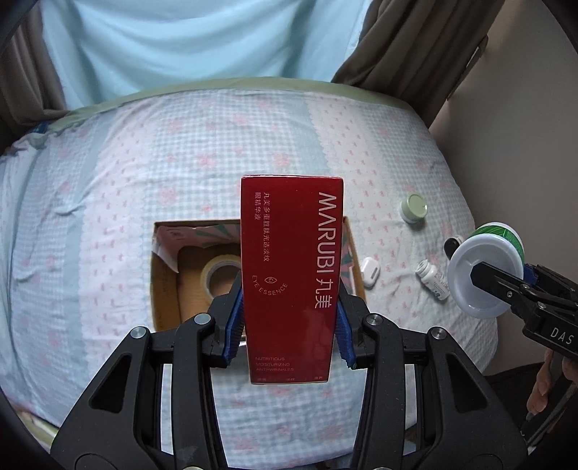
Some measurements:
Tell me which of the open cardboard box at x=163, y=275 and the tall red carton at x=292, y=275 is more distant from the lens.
open cardboard box
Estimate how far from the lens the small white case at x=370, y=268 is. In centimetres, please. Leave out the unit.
41.6
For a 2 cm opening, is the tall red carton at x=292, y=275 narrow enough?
No
